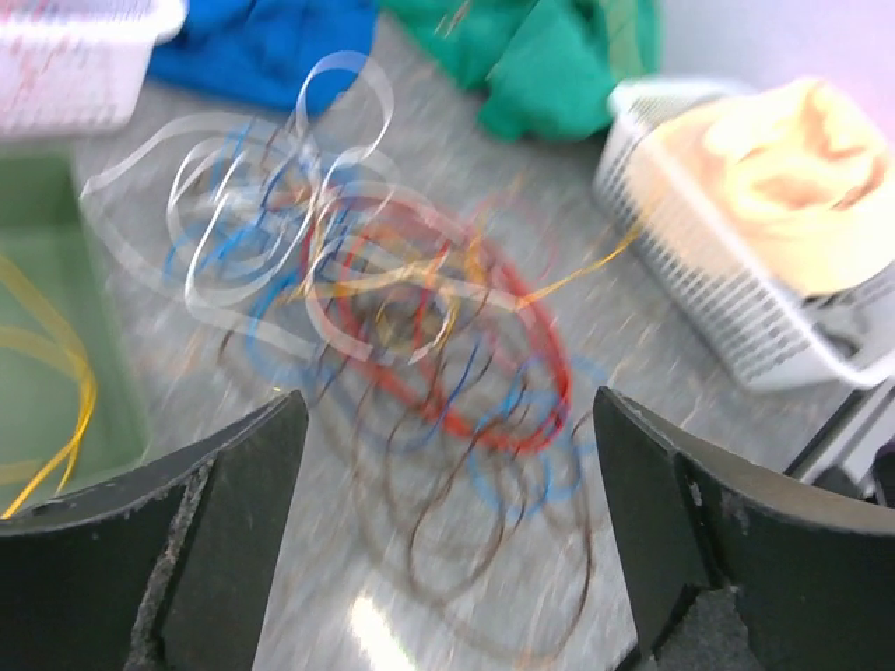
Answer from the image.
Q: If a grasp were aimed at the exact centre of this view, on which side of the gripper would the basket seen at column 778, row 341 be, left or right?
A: right
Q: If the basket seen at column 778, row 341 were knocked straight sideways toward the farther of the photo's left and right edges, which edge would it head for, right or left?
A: left
